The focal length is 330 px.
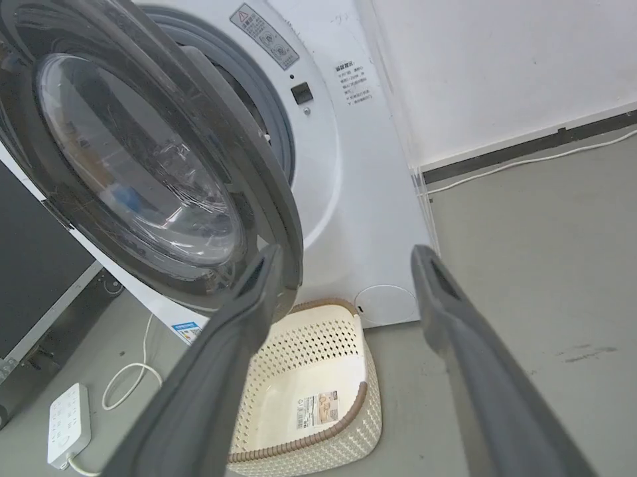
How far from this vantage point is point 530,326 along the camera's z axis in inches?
21.24

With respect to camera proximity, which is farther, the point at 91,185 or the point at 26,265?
the point at 26,265

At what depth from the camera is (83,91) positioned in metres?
0.424

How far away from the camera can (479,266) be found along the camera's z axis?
688 mm

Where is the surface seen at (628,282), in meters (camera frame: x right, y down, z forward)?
(0.535, 0.077, 0.516)

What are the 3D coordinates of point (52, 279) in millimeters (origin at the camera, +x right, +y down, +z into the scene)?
(-883, 136, 1106)

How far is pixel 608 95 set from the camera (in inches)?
30.42

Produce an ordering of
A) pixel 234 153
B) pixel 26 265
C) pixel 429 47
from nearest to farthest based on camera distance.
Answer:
pixel 234 153 < pixel 429 47 < pixel 26 265

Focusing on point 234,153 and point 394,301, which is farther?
point 394,301

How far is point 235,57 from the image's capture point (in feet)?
1.292

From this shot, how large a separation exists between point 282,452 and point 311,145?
1.322ft

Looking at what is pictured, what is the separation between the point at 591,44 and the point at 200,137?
37.92 inches

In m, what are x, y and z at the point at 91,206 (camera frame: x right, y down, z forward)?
(-0.368, -0.052, 0.541)

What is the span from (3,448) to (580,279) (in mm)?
1516

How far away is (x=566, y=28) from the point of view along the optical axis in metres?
0.709

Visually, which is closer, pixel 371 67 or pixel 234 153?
pixel 234 153

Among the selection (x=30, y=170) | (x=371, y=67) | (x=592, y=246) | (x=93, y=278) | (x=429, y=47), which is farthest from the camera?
(x=93, y=278)

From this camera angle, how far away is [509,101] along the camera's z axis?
0.828 metres

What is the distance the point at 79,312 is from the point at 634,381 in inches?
66.53

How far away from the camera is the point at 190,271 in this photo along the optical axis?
0.547 meters

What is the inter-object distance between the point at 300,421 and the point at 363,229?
1.213 ft

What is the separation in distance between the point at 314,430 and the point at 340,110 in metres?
0.519

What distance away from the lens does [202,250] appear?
0.527m
